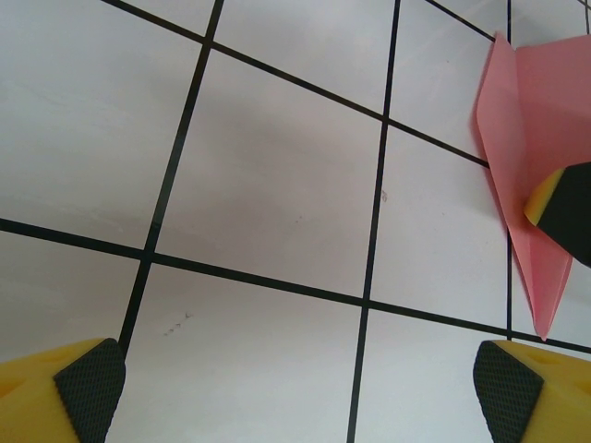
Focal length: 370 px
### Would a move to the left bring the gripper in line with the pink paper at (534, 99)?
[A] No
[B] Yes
[A]

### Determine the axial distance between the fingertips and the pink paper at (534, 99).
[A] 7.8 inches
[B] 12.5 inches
[A]

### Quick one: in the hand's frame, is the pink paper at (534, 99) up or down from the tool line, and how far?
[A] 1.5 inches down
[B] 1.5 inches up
[B]

